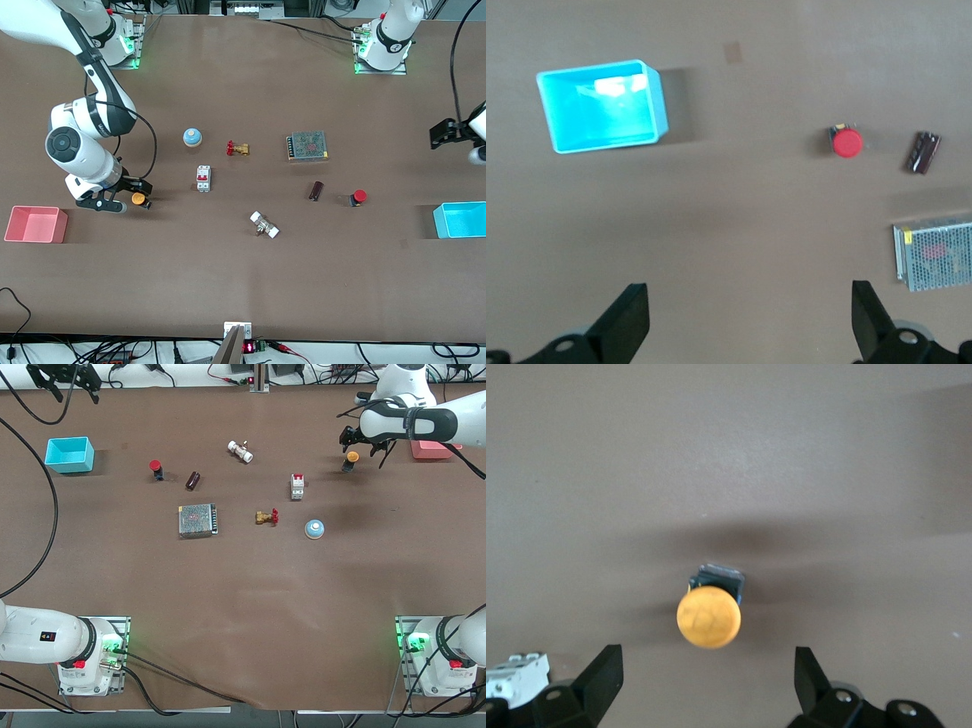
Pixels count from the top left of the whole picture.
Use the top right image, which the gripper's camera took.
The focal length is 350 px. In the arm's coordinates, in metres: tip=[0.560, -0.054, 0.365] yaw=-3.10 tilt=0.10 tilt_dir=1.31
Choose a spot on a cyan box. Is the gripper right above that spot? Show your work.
Cyan box: pixel (661, 112)
Spot straight below the gripper: (774, 154)
Offset right in the picture ≈ -0.160 m
Offset up in the picture ≈ 0.069 m
Picture right, in the arm's axes = (cos(yaw), sin(yaw)) = (cos(-3.10), sin(-3.10)) = (-0.999, -0.042)
Picture up, in the arm's axes = (-sin(yaw), cos(yaw)) = (0.042, -0.999)
Move = offset right × picture right + offset up × picture up = -0.160 × (-0.999, -0.042) + 0.069 × (0.042, -0.999) = (0.163, -0.062) m
Goal = tip + move = (0.560, -0.054) + (0.163, -0.062) = (0.723, -0.116) m
Distance to move = √(0.163² + (-0.062)²) = 0.174 m
Lined up (within 0.02 m)? 0.174 ≥ 0.02, so no
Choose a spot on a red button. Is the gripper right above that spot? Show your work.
Red button: pixel (846, 142)
Spot straight below the gripper: (774, 154)
Offset right in the picture ≈ 0.096 m
Offset up in the picture ≈ 0.028 m
Picture right, in the arm's axes = (cos(yaw), sin(yaw)) = (cos(-3.10), sin(-3.10)) = (-0.999, -0.042)
Picture up, in the arm's axes = (-sin(yaw), cos(yaw)) = (0.042, -0.999)
Move = offset right × picture right + offset up × picture up = 0.096 × (-0.999, -0.042) + 0.028 × (0.042, -0.999) = (-0.095, -0.032) m
Goal = tip + move = (0.560, -0.054) + (-0.095, -0.032) = (0.465, -0.086) m
Distance to move = √((-0.095)² + (-0.032)²) = 0.100 m
Lined up (within 0.02 m)? 0.100 ≥ 0.02, so no
